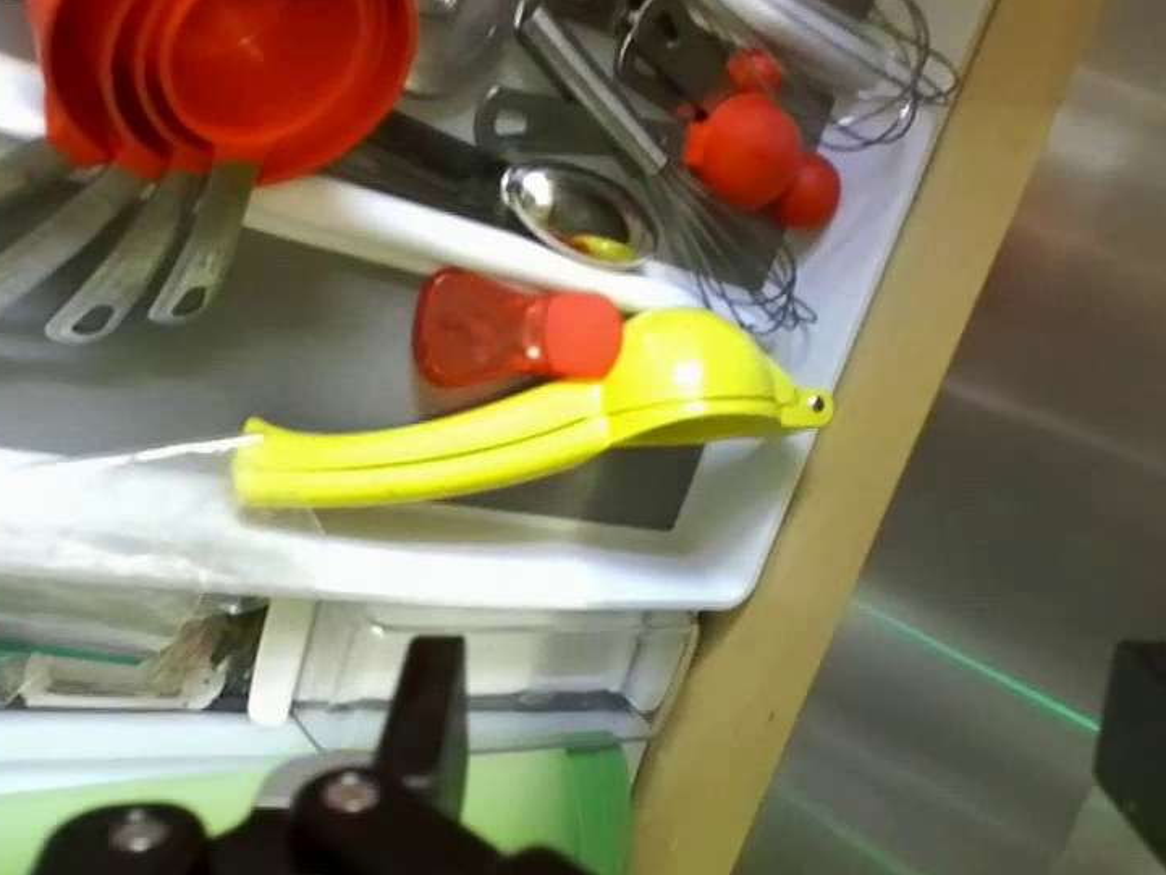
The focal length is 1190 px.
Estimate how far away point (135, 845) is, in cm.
10.5
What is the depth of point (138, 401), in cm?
38.3
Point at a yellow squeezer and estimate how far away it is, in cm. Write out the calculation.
Position in the image: (696, 388)
Endpoints: (233, 464), (772, 362)
Span in pixels = √((772 - 233)² + (464 - 362)²) = 549 px
Real span ≈ 20.6 cm
Depth = focal length · real span / span in pixels = 1190 · 20.6 / 549 = 44.7 cm
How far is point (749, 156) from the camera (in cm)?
46.1
